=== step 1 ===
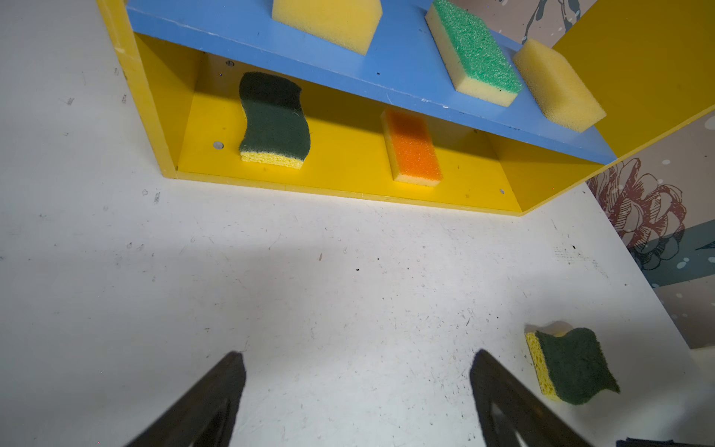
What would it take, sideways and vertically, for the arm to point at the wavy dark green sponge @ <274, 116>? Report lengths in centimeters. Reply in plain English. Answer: 8.5 cm to the left and 5.8 cm up, then it's aligned.
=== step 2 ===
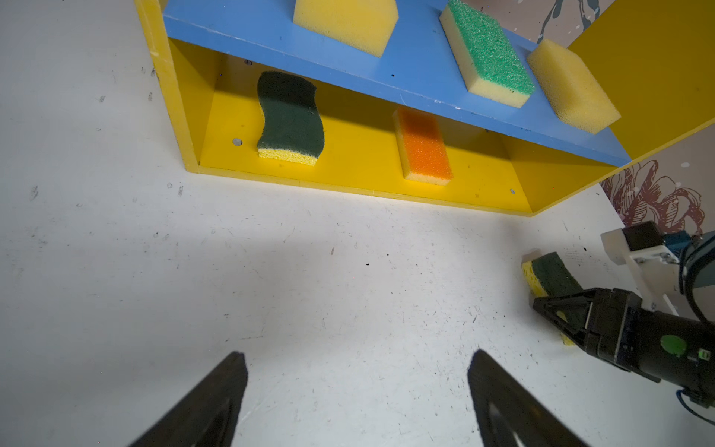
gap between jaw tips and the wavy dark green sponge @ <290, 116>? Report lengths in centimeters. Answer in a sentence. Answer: That's about 26.1 cm.
